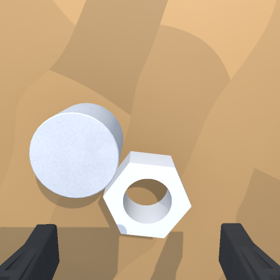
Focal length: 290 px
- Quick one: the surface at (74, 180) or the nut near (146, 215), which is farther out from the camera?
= nut near (146, 215)
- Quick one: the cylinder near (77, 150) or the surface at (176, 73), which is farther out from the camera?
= surface at (176, 73)
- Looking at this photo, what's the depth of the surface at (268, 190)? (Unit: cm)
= 16.6
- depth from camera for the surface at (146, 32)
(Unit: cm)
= 14.5
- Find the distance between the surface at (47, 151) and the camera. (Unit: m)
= 0.123
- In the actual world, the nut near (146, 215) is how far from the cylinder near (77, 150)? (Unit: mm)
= 57
